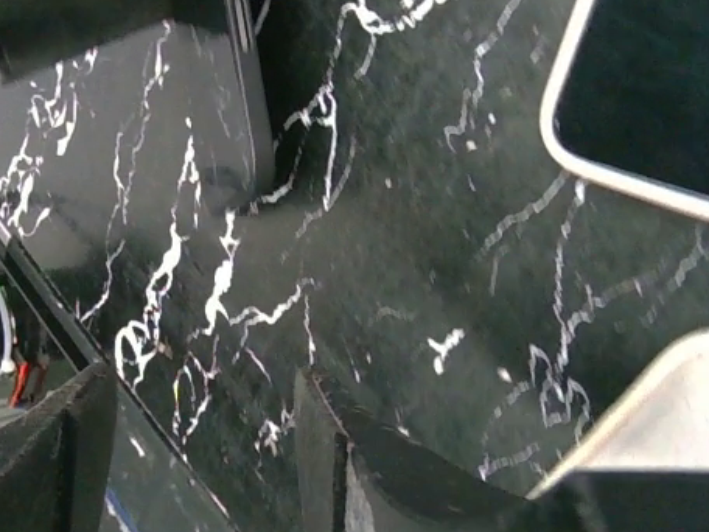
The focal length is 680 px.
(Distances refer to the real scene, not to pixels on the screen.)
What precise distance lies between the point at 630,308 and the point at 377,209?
8.0 cm

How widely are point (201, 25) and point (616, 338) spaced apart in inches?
6.74

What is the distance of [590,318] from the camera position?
0.186 meters

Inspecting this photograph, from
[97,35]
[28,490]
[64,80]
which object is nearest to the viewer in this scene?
[28,490]

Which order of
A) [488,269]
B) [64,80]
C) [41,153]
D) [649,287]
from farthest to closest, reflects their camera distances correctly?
[41,153], [64,80], [488,269], [649,287]

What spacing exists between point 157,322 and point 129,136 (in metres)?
0.087

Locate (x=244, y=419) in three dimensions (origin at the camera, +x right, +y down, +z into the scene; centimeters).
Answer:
(-4.5, 6.3, 27.0)

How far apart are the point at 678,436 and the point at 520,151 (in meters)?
0.081

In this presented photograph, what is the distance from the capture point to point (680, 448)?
0.575 feet

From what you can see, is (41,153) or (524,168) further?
(41,153)

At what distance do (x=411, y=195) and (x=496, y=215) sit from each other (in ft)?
0.093

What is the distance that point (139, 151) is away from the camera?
29.7cm

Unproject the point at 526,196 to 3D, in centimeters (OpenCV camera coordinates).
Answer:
(4.5, -1.8, 19.3)

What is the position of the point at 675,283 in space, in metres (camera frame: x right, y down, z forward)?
(0.074, 0.005, 0.174)

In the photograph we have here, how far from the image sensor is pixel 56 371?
0.363 metres

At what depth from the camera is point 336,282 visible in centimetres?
23.5

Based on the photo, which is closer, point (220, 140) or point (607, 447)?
point (607, 447)

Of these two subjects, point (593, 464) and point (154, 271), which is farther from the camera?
point (154, 271)

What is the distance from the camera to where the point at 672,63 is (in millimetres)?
160

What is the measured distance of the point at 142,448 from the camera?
324 millimetres

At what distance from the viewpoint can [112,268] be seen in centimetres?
32.0

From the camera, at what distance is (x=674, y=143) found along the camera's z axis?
0.161 metres

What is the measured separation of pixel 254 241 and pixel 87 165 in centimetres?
12.3
